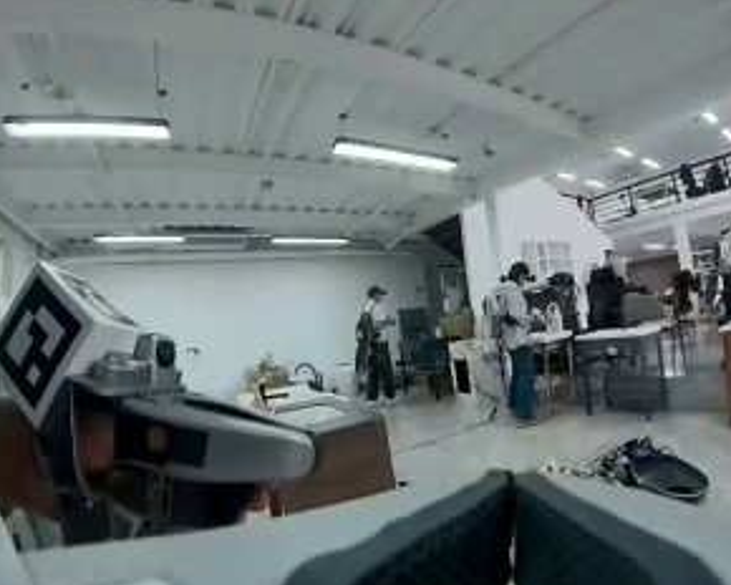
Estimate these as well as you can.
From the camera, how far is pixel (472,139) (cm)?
Approximately 372.6 cm.
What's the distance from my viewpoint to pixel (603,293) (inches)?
I'd estimate 148.7 in.
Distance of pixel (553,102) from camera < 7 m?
Yes
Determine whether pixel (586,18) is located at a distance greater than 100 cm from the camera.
Yes
